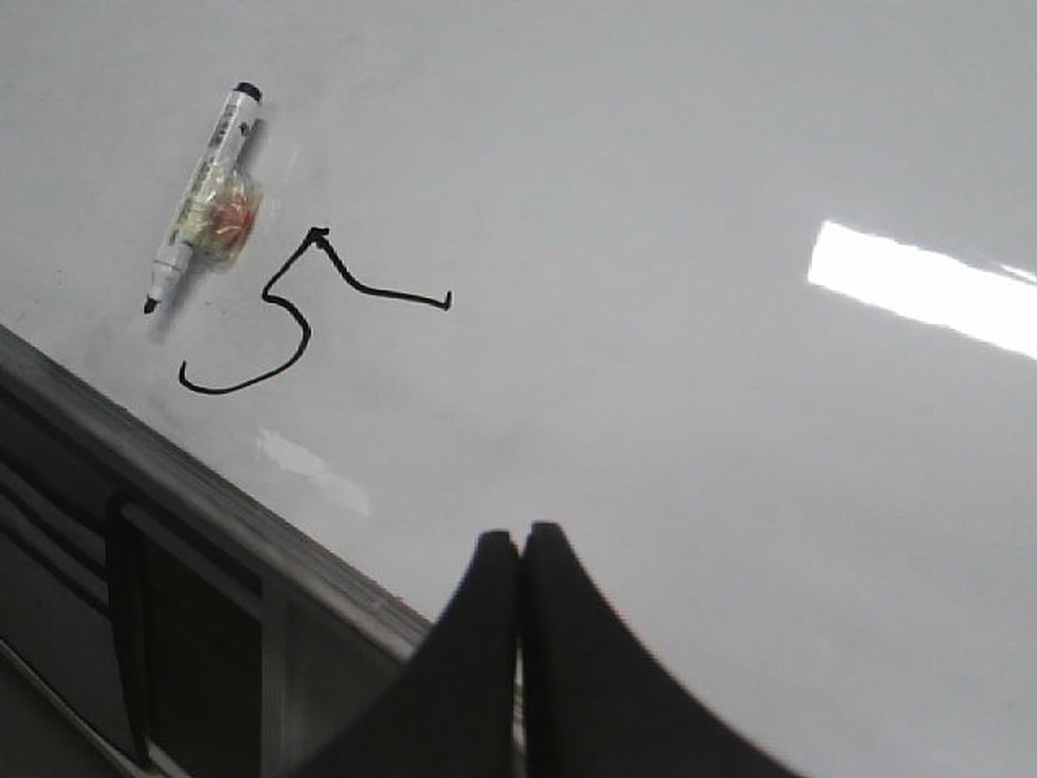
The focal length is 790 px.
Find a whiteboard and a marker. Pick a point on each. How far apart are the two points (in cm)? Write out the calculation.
Whiteboard: pixel (783, 465), depth ≈ 29.6 cm
Marker: pixel (238, 112), depth ≈ 42.2 cm
Offset in the image plane ≈ 30.1 cm
Depth offset = 42.2 − 29.6 = 12.6 cm
Distance = √(offset in the image plane² + depth offset²) = √(30.1² + 12.6²) = 32.6 cm
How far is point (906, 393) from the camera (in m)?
0.291
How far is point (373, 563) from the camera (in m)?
0.335
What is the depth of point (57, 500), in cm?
54.8
